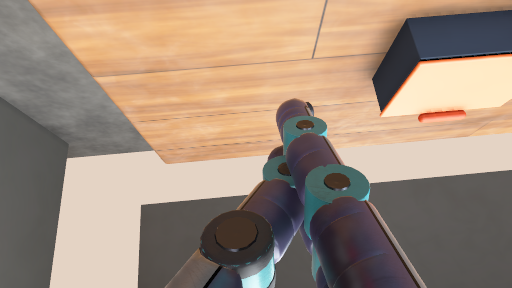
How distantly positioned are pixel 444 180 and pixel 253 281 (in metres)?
5.630

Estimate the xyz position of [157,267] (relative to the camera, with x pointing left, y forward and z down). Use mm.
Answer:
(1363, 4467, 1709)

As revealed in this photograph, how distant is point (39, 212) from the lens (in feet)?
7.185

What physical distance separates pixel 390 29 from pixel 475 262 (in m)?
5.266

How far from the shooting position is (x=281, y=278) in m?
4.399

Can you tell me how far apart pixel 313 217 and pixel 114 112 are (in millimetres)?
2384

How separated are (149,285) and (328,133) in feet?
14.641

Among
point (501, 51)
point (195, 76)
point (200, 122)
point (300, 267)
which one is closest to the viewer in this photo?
point (501, 51)

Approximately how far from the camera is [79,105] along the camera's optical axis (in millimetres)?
2103

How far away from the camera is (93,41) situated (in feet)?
1.232

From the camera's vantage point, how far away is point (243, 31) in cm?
38.3

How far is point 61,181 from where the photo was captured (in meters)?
2.477

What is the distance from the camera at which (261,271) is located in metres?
0.072

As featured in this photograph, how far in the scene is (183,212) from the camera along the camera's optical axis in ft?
15.581

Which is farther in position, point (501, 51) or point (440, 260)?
point (440, 260)

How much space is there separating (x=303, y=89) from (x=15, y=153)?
2.178 meters

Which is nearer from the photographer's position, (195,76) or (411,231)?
(195,76)

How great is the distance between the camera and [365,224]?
0.063m

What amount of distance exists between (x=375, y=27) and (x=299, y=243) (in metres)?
4.475

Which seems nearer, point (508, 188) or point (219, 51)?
point (219, 51)

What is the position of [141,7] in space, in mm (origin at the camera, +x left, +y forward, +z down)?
(119, 336, -142)

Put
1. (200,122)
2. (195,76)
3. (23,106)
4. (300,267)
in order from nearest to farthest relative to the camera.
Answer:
(195,76) → (200,122) → (23,106) → (300,267)

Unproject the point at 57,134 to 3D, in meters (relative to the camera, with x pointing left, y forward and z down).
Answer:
(1.508, 2.452, -0.072)
